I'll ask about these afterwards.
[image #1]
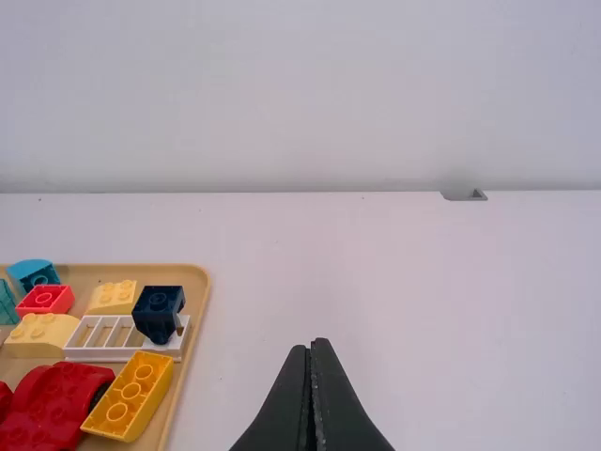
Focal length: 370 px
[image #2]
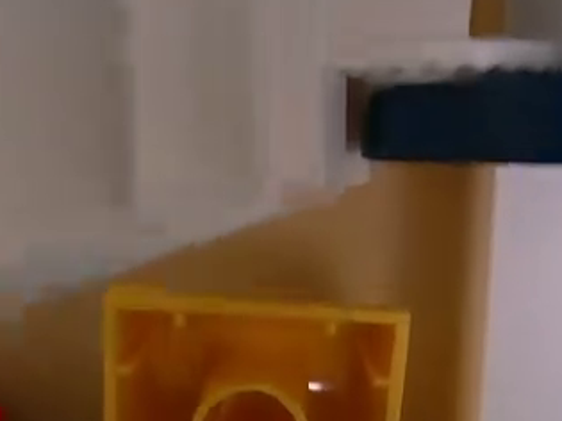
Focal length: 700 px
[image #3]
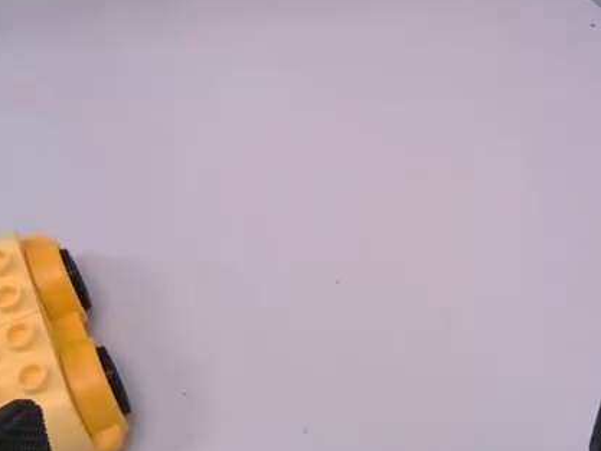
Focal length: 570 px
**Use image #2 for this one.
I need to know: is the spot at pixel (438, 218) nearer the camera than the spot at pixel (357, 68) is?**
no

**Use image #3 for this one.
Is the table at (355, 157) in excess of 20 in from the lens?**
no

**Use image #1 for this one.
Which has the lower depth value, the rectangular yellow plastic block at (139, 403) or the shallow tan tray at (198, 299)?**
the rectangular yellow plastic block

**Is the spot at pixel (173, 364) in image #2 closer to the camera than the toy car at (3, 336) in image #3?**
yes

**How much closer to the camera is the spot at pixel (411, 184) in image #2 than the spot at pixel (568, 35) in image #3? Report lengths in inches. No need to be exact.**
11 in

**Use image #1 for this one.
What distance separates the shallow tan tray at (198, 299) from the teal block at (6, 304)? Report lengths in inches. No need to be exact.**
7 in

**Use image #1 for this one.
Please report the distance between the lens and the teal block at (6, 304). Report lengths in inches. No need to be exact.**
13 in

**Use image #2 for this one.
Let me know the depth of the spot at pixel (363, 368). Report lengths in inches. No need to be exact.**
3 in

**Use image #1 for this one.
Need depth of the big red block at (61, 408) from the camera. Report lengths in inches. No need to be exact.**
10 in

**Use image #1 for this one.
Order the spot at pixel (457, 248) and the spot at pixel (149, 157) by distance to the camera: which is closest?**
the spot at pixel (457, 248)

